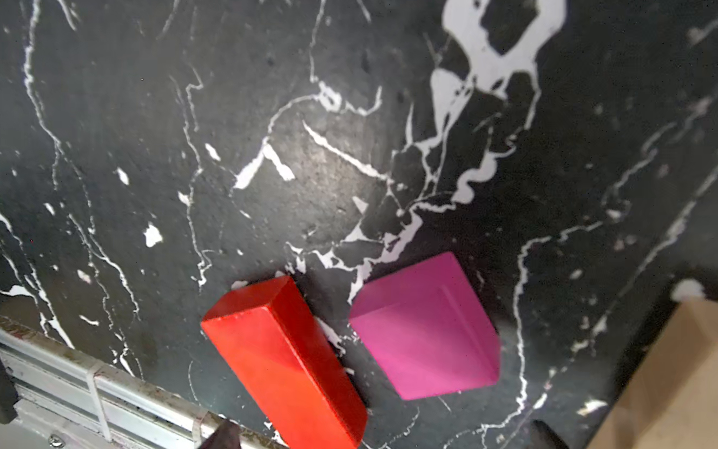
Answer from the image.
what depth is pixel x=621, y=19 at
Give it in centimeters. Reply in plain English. Pixel x=621, y=19 has a depth from the camera of 6.2 cm.
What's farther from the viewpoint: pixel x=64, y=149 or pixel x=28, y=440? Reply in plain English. Measured from the camera, the farther of pixel x=64, y=149 and pixel x=28, y=440 is pixel x=28, y=440.
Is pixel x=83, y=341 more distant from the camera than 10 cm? Yep
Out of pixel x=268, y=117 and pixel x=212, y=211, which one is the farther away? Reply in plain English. Ranking pixel x=268, y=117 and pixel x=212, y=211 by depth, the farther comes out as pixel x=212, y=211.
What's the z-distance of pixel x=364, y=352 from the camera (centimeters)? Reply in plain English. Along the camera's viewing axis, pixel x=364, y=352 is 12.2 cm out.
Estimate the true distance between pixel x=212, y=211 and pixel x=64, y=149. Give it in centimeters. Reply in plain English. The real-world distance between pixel x=212, y=211 and pixel x=64, y=149 is approximately 5.3 cm.
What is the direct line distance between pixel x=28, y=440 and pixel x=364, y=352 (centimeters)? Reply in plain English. Pixel x=28, y=440 and pixel x=364, y=352 sit about 28.3 cm from each other.
